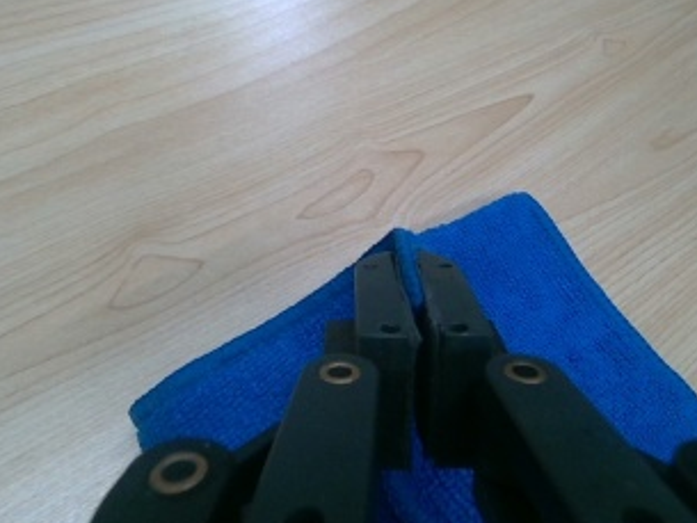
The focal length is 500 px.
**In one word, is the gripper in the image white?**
Black

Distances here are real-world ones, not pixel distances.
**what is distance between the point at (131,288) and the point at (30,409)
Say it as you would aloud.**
four centimetres

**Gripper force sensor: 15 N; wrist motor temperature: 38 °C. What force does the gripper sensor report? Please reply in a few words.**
15 N

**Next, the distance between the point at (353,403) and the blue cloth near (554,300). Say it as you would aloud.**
thirteen centimetres

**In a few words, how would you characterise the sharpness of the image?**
Somewhat soft and slightly blurry.

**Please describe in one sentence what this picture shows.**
A black robotic gripper is pinching a blue cloth that lies on a light wood-grain surface.

